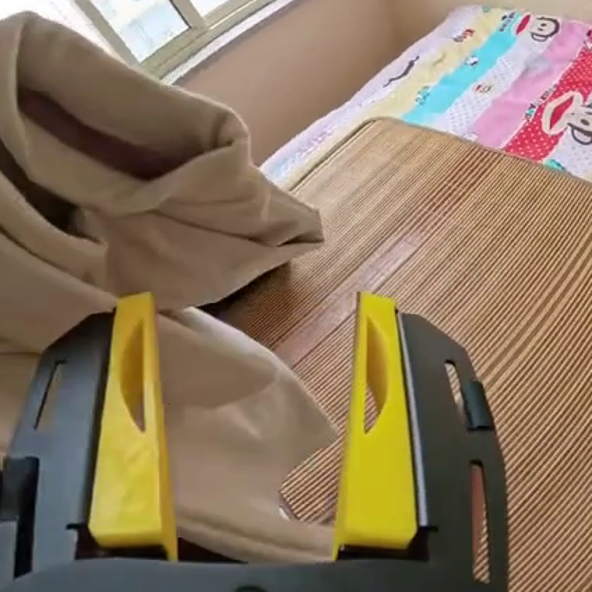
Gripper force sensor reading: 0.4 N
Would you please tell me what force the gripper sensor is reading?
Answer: The gripper force sensor reads 0.4 N.
camera to the point at (152, 2) distance pls
Give it in millimeters. Return JSON.
Answer: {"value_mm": 1315}
Assess if the point at (379, 570) is at a larger distance from the camera than the point seen at (584, 376). Return JSON.
Answer: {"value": false}
which one is more distant the point at (436, 4) or the point at (514, 198)
Return JSON.
Answer: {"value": "point at (436, 4)"}
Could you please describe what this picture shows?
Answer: A black and yellow two-jawed gripper is held in front of some crumpled beige fabric on a brown slatted mat, with a colorful cartoon-printed cloth and a window in the background.
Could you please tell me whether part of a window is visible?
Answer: Yes, at the top left.
Find the distance between the point at (568, 395) and the camera. Give it in millimeters. Return JSON.
Answer: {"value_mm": 497}
